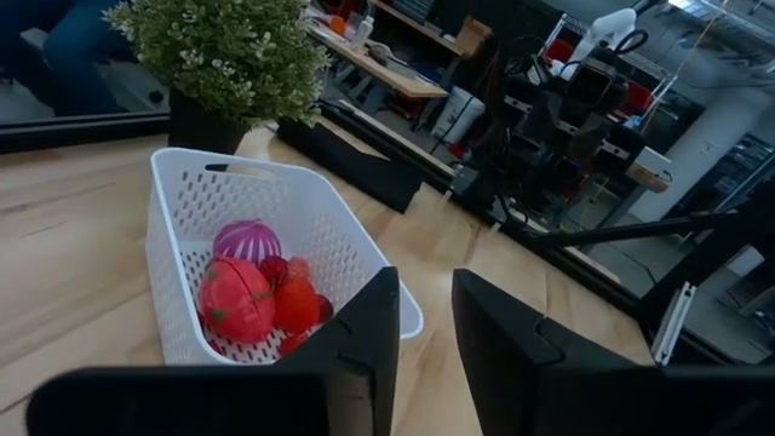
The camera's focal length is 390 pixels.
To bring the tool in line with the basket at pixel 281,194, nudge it left.
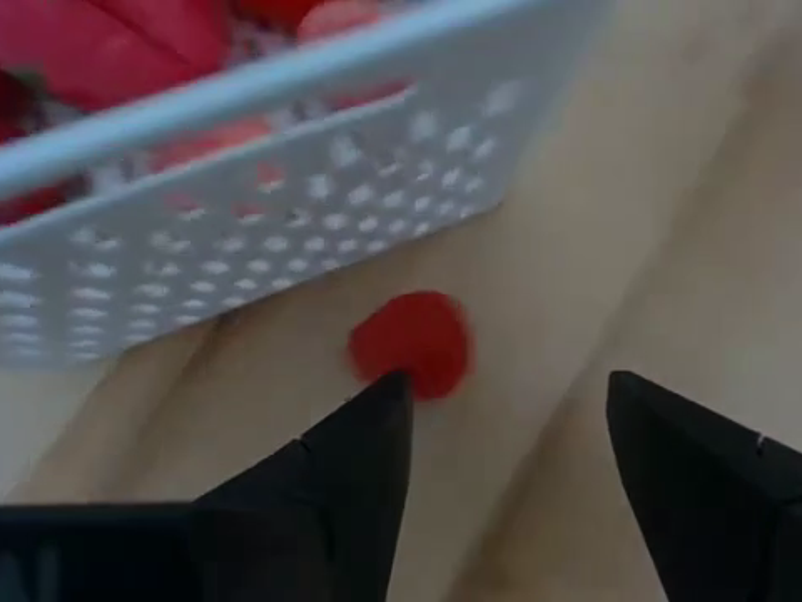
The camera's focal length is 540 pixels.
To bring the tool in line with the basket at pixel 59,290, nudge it left.
